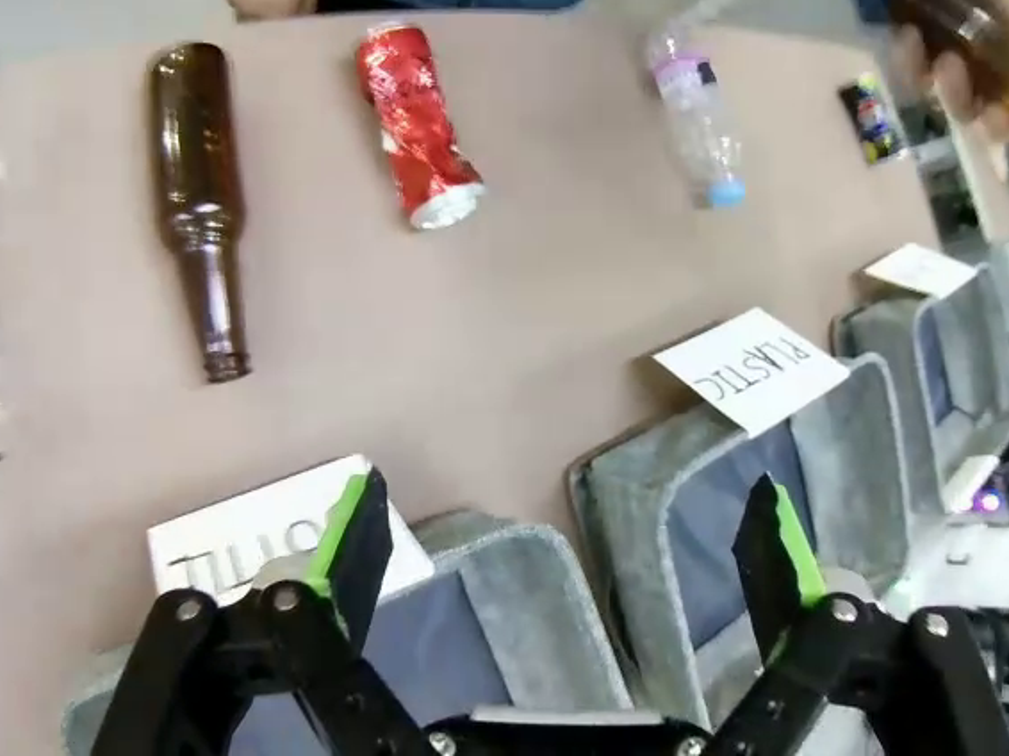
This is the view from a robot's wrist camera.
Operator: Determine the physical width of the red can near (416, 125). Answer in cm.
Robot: about 4.4cm
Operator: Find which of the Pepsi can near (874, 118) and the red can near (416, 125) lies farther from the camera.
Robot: the Pepsi can
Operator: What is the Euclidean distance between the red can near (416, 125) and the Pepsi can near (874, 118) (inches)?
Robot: about 25.9in
